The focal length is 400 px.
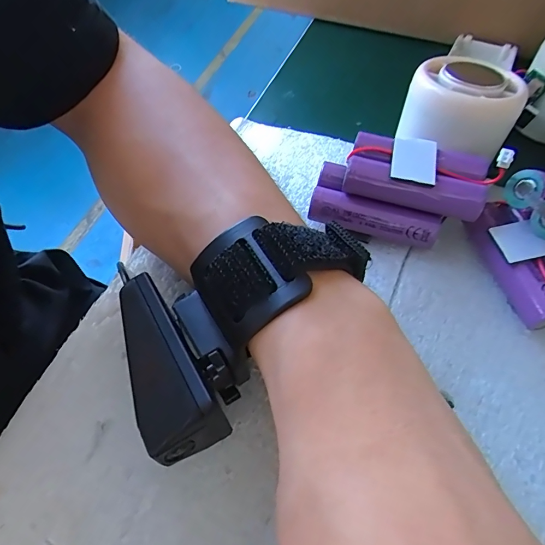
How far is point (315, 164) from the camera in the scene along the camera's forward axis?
24.6cm

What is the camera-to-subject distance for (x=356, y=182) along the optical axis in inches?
7.77

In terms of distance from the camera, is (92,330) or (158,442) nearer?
(158,442)

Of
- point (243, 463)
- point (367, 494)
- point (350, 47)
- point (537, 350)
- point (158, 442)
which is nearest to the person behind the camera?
point (367, 494)

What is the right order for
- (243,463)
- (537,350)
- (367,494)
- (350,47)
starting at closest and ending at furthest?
(367,494) < (243,463) < (537,350) < (350,47)

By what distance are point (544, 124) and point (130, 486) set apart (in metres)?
0.306

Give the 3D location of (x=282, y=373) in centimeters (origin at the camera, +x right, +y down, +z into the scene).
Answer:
(0.3, 2.9, 11.5)

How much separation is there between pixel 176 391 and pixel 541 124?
0.272 m

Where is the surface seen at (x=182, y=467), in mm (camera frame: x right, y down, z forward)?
(-36, 78, 161)

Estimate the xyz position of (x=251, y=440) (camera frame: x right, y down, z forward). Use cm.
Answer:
(-0.9, 7.0, 16.7)

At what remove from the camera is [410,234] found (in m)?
0.201

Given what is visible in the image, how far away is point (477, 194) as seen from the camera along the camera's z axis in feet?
0.634

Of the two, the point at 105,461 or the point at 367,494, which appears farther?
the point at 105,461

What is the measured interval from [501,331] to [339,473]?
133 millimetres

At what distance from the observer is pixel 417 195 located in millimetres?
194

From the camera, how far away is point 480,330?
19.2 centimetres

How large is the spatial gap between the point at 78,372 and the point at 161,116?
0.125 meters

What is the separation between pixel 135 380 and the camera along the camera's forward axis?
0.148 metres

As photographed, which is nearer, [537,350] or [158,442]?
[158,442]

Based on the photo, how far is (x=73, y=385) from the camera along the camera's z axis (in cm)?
17.8

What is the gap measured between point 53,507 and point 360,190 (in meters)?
0.189

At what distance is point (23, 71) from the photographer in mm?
186
